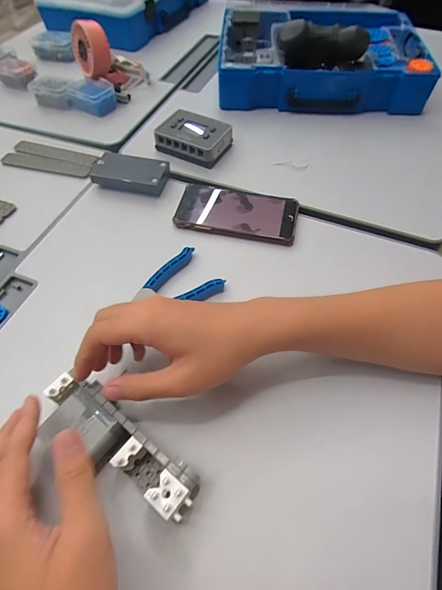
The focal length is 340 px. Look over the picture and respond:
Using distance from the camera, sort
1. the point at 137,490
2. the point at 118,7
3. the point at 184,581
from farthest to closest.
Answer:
the point at 118,7 > the point at 137,490 > the point at 184,581

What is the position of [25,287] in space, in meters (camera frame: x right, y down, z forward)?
(-0.231, -0.008, 0.403)

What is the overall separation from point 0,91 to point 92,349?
684mm

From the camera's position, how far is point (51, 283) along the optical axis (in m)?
0.409

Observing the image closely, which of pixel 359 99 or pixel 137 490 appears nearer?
pixel 137 490

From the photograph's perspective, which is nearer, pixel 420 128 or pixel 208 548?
pixel 208 548

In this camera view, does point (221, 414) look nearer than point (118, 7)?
Yes

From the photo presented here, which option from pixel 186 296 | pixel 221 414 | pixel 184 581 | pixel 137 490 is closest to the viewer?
pixel 184 581

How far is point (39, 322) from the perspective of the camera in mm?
392

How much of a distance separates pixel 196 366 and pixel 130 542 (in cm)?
14.3

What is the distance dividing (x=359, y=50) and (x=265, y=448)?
2.142 ft

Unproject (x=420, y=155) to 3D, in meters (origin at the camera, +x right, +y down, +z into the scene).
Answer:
(0.357, -0.248, 0.610)

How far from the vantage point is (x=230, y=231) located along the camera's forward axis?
443 millimetres

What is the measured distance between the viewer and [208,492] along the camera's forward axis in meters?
0.289

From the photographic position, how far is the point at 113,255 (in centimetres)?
44.0

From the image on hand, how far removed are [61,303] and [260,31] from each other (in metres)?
0.659

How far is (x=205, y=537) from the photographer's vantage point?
0.273 metres

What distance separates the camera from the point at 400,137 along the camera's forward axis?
1.964 feet

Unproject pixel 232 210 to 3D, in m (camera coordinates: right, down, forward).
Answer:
(0.015, -0.113, 0.457)

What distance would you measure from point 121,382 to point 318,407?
0.188m

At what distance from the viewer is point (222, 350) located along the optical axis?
0.892ft

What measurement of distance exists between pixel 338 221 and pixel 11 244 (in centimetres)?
42.9

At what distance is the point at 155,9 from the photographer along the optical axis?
2.469 ft
